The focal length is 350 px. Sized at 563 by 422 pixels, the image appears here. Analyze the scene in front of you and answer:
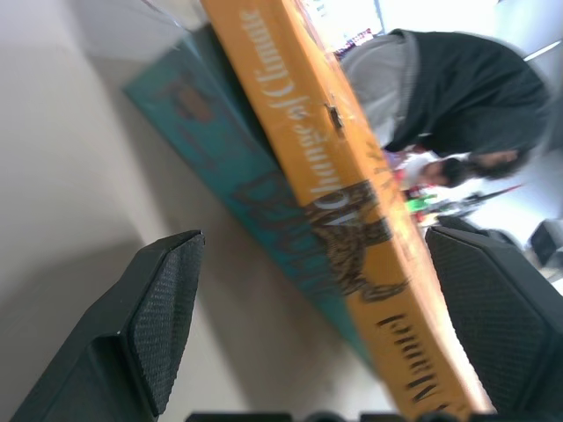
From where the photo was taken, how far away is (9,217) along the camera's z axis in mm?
75

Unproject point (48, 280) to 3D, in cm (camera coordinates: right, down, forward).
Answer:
(-5.2, 1.5, 7.7)

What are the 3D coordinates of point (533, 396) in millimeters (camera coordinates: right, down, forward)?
(45, 33, 62)

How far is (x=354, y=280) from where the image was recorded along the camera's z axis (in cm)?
12.1

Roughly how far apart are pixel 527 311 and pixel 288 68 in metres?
0.095

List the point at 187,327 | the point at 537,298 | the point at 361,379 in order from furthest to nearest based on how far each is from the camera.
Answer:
the point at 361,379, the point at 187,327, the point at 537,298

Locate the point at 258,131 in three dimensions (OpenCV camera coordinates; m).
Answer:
(-0.009, -0.031, 0.132)

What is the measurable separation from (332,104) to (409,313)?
0.249ft

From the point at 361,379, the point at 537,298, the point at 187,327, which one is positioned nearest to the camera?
the point at 537,298

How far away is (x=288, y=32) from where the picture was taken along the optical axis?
0.114 m

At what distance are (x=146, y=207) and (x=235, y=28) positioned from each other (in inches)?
2.64

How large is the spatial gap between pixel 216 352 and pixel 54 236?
0.196 feet

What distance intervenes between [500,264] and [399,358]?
0.214 feet

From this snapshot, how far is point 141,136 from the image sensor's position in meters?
0.122

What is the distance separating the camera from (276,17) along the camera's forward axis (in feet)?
0.371

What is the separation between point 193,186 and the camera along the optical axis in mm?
138

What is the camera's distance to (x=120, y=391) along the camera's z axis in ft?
0.203

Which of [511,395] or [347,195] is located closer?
[511,395]

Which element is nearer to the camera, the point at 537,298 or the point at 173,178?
the point at 537,298

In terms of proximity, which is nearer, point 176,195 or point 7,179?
point 7,179

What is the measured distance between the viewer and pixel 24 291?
2.83 inches

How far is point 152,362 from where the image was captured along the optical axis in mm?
67
